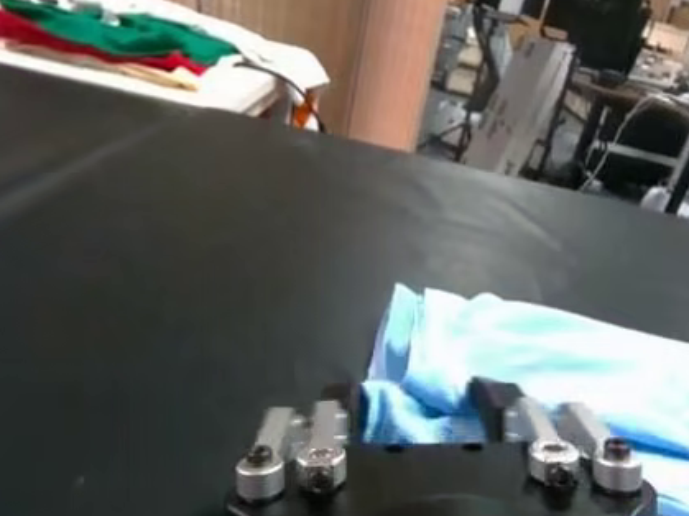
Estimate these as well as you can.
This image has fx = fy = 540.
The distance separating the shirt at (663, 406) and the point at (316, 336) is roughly 168 mm.
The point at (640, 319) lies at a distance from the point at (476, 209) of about 164 mm.
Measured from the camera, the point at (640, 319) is 332 mm away.
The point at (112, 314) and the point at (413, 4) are 1378 mm apart.
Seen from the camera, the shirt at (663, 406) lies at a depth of 236 mm.
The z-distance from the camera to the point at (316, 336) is 266 mm.
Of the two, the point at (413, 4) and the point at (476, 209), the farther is the point at (413, 4).
